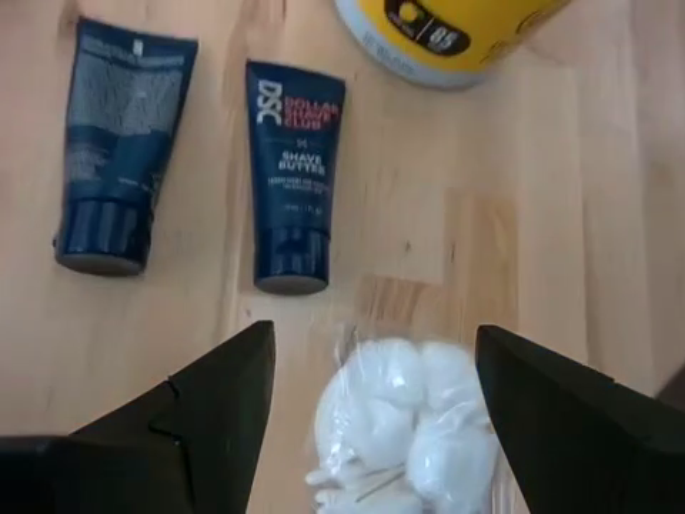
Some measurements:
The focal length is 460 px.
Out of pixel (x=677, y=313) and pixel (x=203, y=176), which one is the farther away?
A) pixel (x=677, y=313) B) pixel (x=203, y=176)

A

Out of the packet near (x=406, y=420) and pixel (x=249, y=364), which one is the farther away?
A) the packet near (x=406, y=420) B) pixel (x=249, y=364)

A

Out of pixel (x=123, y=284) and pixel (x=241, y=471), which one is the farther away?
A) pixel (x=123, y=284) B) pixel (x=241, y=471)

A

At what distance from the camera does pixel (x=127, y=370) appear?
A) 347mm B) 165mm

B

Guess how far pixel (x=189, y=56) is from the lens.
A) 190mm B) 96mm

A

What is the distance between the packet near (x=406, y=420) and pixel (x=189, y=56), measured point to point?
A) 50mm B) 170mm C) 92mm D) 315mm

B

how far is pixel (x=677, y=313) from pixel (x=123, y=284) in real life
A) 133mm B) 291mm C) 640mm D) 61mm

B

